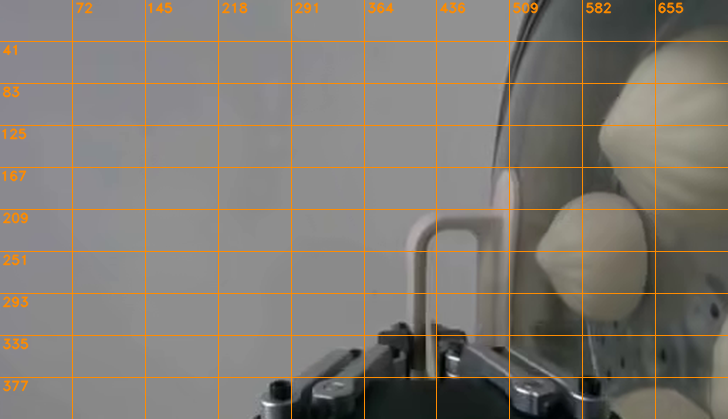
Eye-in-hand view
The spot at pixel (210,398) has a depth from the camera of five hundred seventy-two millimetres.
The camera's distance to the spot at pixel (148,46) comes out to five hundred forty-nine millimetres.
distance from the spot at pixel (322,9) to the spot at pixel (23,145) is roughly three hundred eighty-four millimetres
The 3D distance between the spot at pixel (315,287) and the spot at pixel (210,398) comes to one hundred ninety-two millimetres.
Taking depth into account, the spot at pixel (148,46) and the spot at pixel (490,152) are four hundred five millimetres apart.
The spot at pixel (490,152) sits five hundred nineteen millimetres from the camera.
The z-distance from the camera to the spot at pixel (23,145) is five hundred seventy-one millimetres.
